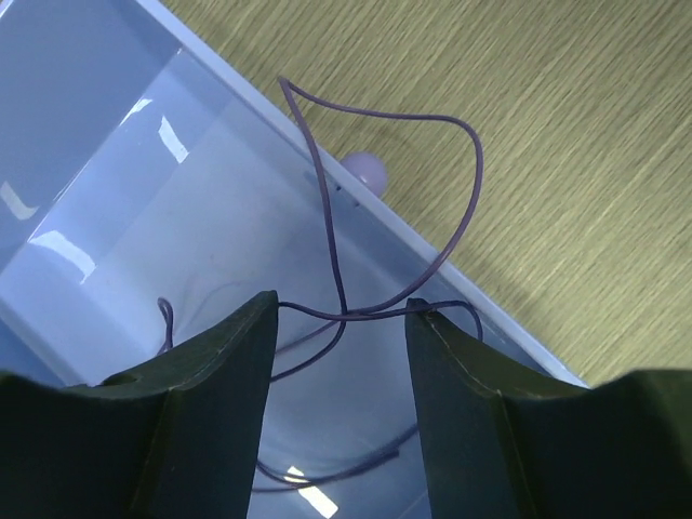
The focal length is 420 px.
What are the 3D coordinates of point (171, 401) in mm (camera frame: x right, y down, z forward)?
(-26, 21, 62)

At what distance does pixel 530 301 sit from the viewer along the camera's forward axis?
7.03 inches

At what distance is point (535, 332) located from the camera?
17.9 centimetres

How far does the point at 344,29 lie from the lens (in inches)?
7.30

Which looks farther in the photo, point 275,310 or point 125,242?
point 125,242

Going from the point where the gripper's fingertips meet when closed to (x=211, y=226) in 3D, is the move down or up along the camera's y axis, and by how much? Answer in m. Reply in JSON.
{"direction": "up", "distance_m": 0.033}

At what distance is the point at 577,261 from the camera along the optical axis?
176 mm

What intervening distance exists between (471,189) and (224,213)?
0.360 ft

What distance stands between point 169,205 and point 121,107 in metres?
0.048

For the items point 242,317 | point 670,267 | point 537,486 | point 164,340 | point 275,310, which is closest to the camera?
point 537,486

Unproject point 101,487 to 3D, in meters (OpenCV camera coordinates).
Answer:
(-0.030, 0.028, 0.051)

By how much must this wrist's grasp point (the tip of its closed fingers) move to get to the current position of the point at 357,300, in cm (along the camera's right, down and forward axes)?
(0.7, 0.0, 3.6)

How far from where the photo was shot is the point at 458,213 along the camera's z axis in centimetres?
18.1

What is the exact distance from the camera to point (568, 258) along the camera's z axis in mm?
176

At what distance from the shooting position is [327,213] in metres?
0.179

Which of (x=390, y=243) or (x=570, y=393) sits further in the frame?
(x=390, y=243)

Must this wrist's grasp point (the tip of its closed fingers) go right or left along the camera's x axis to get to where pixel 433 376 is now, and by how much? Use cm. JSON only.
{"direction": "right", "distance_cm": 2.3}

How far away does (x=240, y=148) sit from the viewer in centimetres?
18.9

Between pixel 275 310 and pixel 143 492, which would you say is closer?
pixel 143 492

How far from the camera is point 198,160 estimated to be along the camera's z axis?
19.2 cm

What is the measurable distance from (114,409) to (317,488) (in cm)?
16.8

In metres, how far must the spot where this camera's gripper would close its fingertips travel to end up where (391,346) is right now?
0.046

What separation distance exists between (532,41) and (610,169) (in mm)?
62

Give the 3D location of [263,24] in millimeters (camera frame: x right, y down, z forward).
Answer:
(-38, -106, 189)

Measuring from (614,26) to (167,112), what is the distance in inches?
7.71

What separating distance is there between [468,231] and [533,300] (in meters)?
0.040

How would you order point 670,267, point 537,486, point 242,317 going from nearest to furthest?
point 537,486 → point 242,317 → point 670,267
